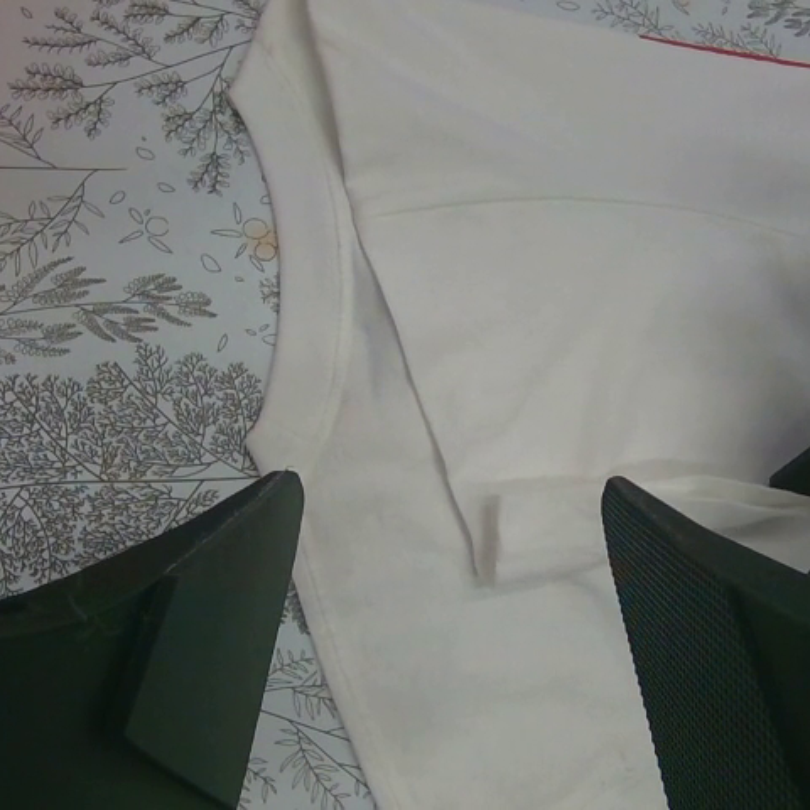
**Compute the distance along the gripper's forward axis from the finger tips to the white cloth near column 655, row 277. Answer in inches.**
approx. 6.4 in

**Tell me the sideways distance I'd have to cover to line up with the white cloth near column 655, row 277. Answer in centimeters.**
right 9.5 cm

